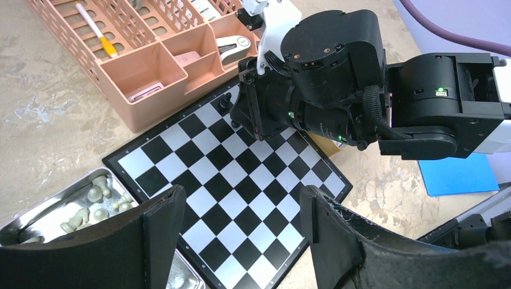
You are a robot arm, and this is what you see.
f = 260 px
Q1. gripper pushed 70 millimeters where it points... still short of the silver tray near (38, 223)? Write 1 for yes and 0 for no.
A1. 0

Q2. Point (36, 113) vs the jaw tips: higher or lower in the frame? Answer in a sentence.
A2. Point (36, 113) is higher in the frame.

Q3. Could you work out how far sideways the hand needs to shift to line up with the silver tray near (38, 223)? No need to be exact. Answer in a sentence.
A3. For the fingers to line up with the silver tray near (38, 223), the hand should shift 243 millimeters to the left.

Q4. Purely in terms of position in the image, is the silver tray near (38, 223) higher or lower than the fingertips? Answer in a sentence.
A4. In the image, the silver tray near (38, 223) appears lower than the fingertips.

